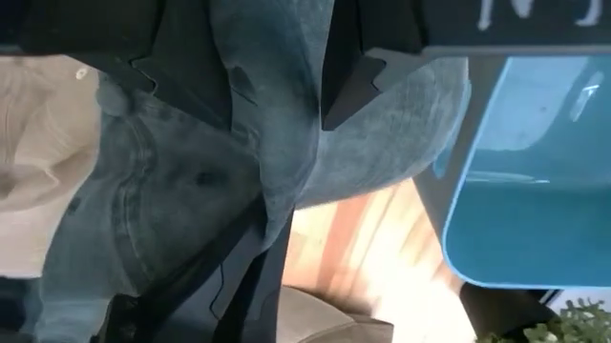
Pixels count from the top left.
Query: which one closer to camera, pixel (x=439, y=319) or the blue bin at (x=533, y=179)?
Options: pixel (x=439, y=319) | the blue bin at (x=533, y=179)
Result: the blue bin at (x=533, y=179)
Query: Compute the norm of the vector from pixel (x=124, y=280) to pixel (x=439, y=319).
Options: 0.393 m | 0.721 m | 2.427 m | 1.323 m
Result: 0.393 m
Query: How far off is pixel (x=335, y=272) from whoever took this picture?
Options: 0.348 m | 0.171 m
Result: 0.348 m
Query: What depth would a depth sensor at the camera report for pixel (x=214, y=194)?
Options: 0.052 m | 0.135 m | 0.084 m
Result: 0.135 m
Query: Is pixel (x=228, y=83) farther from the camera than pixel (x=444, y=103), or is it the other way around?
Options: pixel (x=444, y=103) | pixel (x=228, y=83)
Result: pixel (x=444, y=103)
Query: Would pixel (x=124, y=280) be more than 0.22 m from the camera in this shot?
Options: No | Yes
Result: No
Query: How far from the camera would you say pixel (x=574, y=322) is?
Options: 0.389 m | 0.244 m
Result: 0.244 m
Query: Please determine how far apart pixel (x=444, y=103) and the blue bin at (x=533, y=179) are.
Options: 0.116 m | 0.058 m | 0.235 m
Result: 0.235 m
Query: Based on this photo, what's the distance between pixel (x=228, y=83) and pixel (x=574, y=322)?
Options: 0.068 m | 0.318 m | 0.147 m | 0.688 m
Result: 0.318 m
